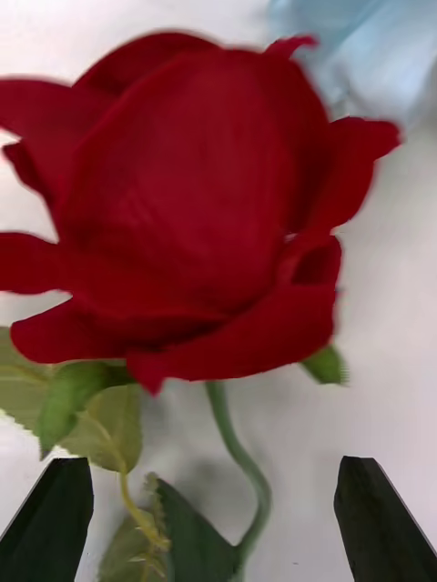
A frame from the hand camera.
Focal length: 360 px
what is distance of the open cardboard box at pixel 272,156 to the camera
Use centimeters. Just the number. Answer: Open cardboard box not visible
Depth estimate for point 127,406, please. Use centimeters. Just the number. Answer: 11.1
distance from camera to point 259,499? Use centimeters. Just the number. Answer: 12.8
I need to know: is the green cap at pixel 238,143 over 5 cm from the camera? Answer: Can't see any green cap
Give the pixel coordinates of a thin green stem. Answer: 238,455
